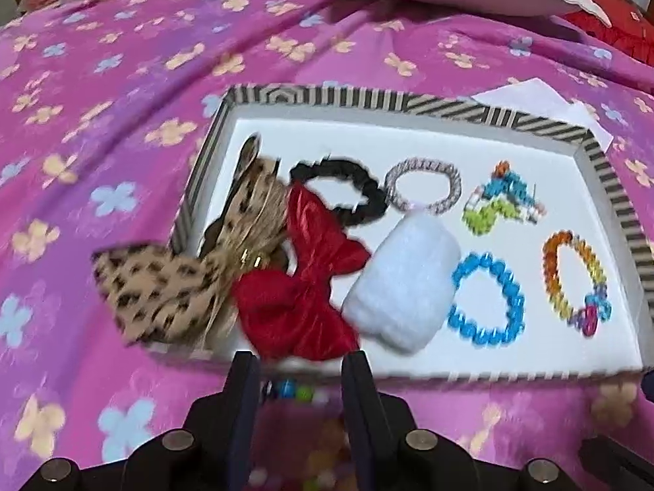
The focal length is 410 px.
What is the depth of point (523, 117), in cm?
30.1
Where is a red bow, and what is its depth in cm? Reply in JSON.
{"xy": [289, 315], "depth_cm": 21.5}
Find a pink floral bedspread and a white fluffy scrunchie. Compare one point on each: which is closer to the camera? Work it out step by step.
Pink floral bedspread: pixel (62, 151), depth ≈ 30.9 cm
White fluffy scrunchie: pixel (399, 300), depth ≈ 19.6 cm
Compare the depths: 19.6 < 30.9
Closer to the camera: white fluffy scrunchie
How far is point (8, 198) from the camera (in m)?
0.286
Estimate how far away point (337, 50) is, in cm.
41.2
